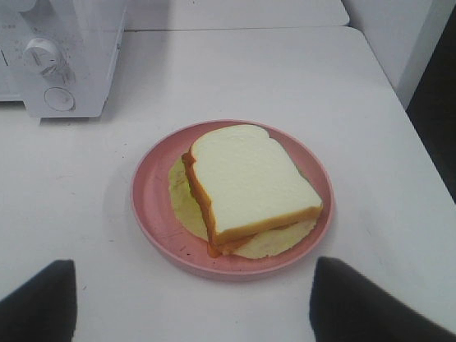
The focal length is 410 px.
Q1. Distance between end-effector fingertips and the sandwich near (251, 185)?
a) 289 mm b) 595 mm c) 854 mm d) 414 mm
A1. a) 289 mm

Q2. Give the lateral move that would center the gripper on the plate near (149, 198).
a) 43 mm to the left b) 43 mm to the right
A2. a) 43 mm to the left

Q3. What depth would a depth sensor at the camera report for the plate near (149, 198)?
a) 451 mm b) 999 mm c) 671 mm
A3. a) 451 mm

